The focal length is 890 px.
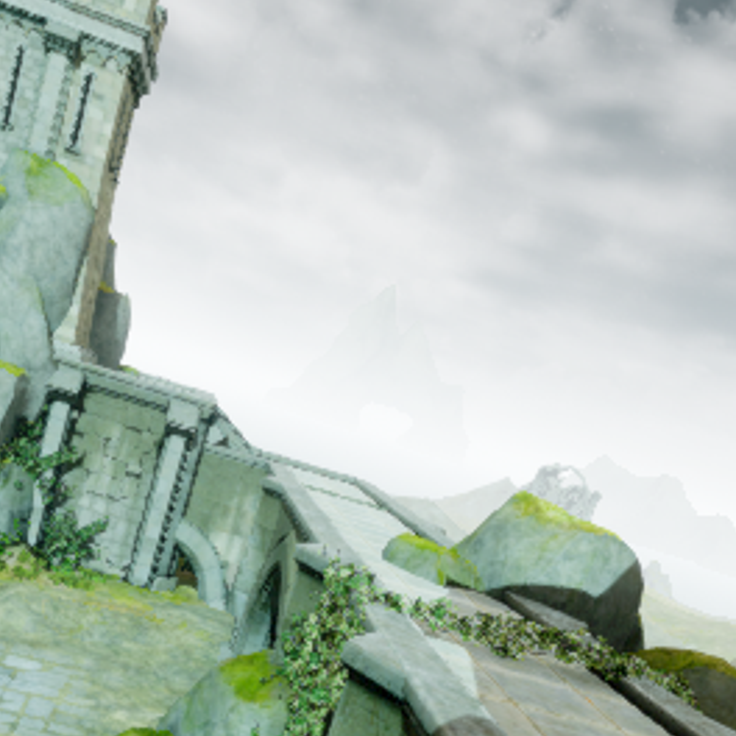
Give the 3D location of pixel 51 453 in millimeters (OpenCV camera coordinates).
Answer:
(-9446, 2610, 26238)

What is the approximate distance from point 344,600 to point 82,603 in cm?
1419

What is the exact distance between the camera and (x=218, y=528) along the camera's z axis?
91.0ft

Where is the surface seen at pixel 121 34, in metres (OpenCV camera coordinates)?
(-7.01, -8.92, 27.54)

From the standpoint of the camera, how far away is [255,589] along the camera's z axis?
21271mm

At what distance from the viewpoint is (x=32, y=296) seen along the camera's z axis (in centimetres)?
2573

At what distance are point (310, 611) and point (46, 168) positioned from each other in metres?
18.3

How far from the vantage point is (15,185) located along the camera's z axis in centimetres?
2637

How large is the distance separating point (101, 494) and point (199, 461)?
315cm

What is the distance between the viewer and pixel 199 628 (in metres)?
24.3

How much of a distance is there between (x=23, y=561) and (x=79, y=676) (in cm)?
734

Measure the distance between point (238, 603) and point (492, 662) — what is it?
43.5 feet

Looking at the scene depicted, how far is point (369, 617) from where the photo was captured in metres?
10.1

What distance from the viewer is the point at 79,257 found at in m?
26.9

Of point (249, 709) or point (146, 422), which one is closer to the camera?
point (249, 709)

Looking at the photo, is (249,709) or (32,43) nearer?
(249,709)

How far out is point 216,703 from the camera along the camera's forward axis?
1251 centimetres

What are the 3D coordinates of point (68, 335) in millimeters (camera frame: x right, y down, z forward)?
(-8935, -767, 26971)

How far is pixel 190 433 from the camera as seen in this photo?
2678 centimetres

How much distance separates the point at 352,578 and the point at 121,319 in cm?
2224
